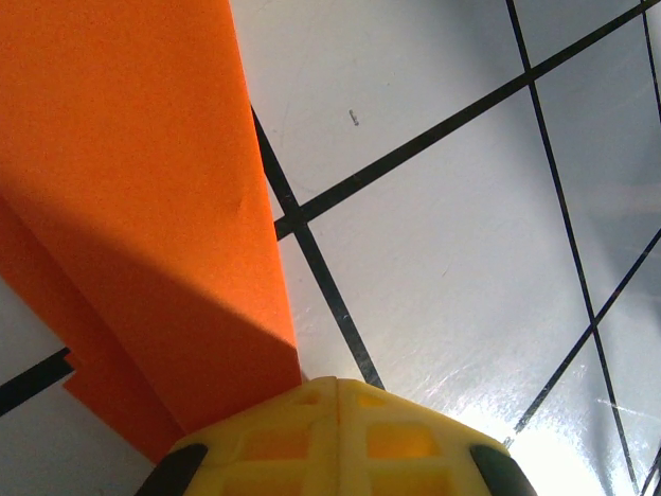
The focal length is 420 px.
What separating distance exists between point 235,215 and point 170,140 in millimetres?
17

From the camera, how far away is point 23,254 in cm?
6.1

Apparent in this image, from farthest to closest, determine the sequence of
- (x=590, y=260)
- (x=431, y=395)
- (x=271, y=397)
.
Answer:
(x=590, y=260) > (x=431, y=395) > (x=271, y=397)

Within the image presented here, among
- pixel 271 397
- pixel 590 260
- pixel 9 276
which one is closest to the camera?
pixel 9 276

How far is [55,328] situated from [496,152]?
12.1 cm

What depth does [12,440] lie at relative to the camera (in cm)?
6.3

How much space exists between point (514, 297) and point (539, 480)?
0.070 metres

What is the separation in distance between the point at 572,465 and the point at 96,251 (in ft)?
0.605

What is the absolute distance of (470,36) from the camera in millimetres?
120

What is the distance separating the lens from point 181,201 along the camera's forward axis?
2.75 inches

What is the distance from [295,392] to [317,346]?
14 millimetres

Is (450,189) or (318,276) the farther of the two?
(450,189)

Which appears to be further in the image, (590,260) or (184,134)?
(590,260)

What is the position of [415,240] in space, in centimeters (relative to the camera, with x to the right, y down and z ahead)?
(2.2, -0.2, 11.0)

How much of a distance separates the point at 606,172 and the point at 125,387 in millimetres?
186

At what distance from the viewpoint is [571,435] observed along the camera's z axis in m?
0.162

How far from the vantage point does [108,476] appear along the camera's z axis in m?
0.071

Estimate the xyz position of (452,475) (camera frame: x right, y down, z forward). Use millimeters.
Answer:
(17, 32, 58)

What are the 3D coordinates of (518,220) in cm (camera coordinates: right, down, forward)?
(6.1, -0.9, 13.6)

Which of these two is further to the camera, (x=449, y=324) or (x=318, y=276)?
(x=449, y=324)

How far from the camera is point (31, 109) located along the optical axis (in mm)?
58

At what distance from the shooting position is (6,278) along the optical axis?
6.2 cm

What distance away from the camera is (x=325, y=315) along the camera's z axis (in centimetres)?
9.5
